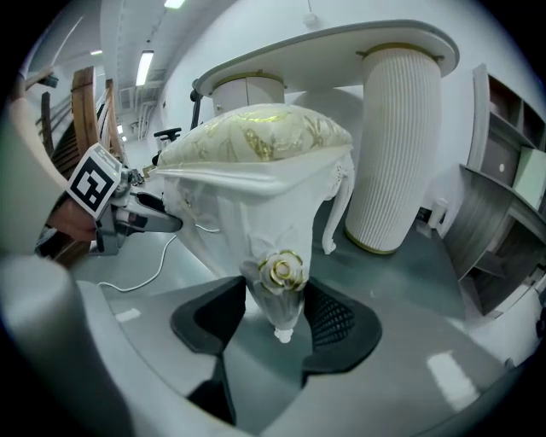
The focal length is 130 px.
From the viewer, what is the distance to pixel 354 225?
19.13 inches

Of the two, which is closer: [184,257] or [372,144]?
[372,144]

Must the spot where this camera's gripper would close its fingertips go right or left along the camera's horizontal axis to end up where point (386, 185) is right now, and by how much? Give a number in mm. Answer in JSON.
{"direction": "right", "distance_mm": 370}

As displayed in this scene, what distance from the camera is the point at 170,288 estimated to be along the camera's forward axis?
0.392 metres

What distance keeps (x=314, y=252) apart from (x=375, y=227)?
260 millimetres

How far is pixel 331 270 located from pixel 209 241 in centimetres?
56.9

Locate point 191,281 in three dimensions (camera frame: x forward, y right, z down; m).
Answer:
(0.424, -0.321, 0.255)

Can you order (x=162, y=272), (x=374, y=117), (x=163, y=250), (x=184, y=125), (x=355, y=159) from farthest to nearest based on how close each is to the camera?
(x=184, y=125) → (x=355, y=159) → (x=163, y=250) → (x=162, y=272) → (x=374, y=117)

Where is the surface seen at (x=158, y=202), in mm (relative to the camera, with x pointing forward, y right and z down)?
(224, -249, -29)

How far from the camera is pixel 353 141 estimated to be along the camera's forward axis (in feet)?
2.154

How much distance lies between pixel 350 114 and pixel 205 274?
111.7cm

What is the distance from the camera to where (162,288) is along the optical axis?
1.263ft

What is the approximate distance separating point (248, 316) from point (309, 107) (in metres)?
1.136

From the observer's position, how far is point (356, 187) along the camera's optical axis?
0.465 m

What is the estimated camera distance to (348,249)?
492mm

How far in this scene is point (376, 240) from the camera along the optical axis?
0.417m

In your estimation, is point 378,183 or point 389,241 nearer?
point 378,183

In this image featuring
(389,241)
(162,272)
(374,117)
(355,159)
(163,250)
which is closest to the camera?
(374,117)

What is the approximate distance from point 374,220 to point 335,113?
0.693 meters

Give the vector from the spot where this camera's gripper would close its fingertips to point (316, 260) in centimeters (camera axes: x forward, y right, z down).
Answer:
(37.2, 17.8, 12.2)

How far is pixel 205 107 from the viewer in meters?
1.284

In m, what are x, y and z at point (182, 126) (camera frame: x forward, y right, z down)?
(1.892, -1.750, -1.731)

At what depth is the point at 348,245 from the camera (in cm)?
51.1

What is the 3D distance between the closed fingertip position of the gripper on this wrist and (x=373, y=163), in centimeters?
47.6

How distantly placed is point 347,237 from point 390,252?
198 millimetres

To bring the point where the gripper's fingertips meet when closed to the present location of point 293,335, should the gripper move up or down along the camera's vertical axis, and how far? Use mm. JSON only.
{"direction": "down", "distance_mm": 266}

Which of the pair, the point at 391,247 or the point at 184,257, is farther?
the point at 184,257
